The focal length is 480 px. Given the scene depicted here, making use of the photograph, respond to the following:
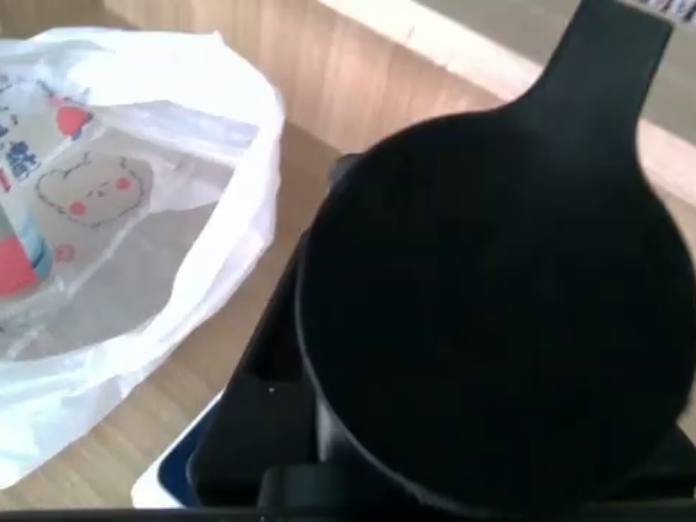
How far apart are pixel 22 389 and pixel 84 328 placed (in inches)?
4.33

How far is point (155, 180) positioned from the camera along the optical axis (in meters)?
0.477

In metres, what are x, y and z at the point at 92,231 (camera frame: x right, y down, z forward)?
(-0.235, -0.027, 0.442)

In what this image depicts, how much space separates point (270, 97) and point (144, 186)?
0.172 m

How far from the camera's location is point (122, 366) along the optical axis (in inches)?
12.47

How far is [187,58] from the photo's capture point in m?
0.370

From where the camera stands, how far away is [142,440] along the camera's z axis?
0.329 m

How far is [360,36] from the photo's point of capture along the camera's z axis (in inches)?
14.52

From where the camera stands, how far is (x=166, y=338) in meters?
0.339

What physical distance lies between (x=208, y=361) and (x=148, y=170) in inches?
8.76

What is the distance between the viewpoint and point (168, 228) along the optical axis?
46.0 cm

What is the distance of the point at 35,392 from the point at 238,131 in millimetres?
263

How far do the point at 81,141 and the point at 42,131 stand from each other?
0.040 meters

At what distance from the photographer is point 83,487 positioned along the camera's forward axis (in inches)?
12.00

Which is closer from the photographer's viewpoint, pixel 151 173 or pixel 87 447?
pixel 87 447

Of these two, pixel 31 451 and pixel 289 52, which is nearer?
pixel 31 451

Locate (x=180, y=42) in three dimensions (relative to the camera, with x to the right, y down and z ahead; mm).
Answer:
(-129, -169, 367)

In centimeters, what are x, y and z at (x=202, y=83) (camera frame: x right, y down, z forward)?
(-11.7, -14.3, 38.2)

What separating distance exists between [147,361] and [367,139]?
0.849 feet

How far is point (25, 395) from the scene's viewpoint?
0.290 meters

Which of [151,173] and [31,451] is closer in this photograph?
[31,451]
